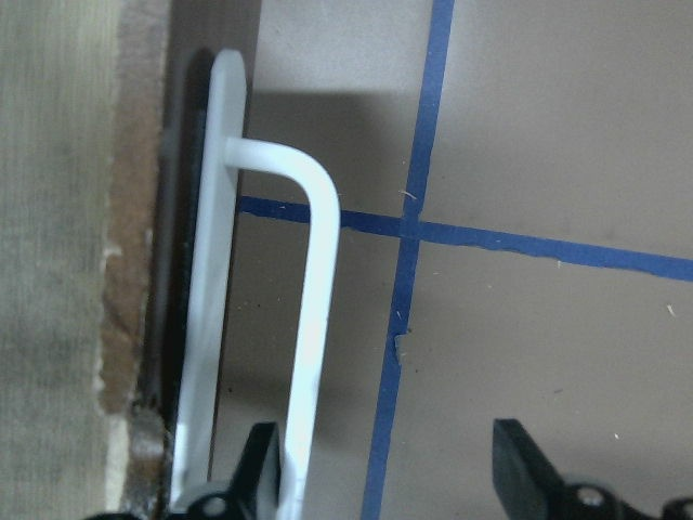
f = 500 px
(1) If I'm looking through this camera, how far away is pixel (220, 256)? A rough figure will do.
Solution: ~15 centimetres
(2) camera to pixel (207, 405) distance pls
A rough figure will do.
Solution: ~16 centimetres
(3) Range to pixel (123, 395)? A rough figure will do.
Solution: ~13 centimetres
